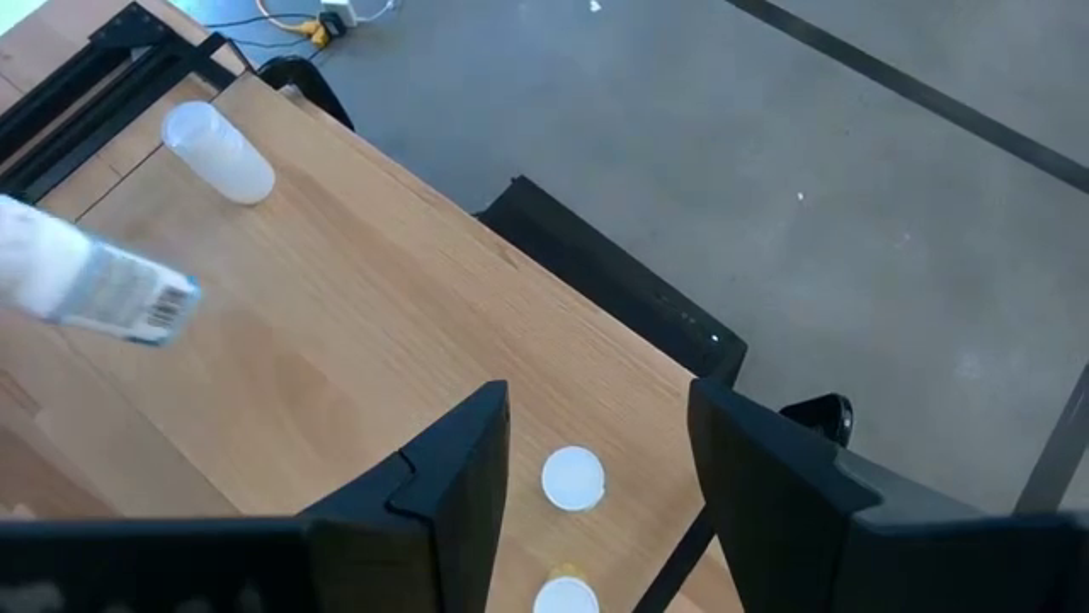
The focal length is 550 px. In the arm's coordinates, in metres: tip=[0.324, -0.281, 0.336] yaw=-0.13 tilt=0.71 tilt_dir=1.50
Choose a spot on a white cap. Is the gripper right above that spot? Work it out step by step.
White cap: pixel (572, 475)
Where the gripper would land: (596, 458)
Error right in the picture ≈ -0.010 m
Error up in the picture ≈ -0.007 m
Picture right, in the arm's axes = (cos(yaw), sin(yaw)) = (cos(-0.13), sin(-0.13)) = (0.992, -0.130)
Picture up, in the arm's axes = (-sin(yaw), cos(yaw)) = (0.130, 0.992)
Move = error right · picture right + error up · picture up = -0.010 · (0.992, -0.130) + (-0.007) · (0.130, 0.992) = (-0.011, -0.006) m
Target = tip + move = (0.324, -0.281) + (-0.011, -0.006) = (0.313, -0.287) m
Distance to move = √((-0.011)² + (-0.006)²) = 0.013 m
Lined up (within 0.02 m)? 0.013 < 0.02, so yes
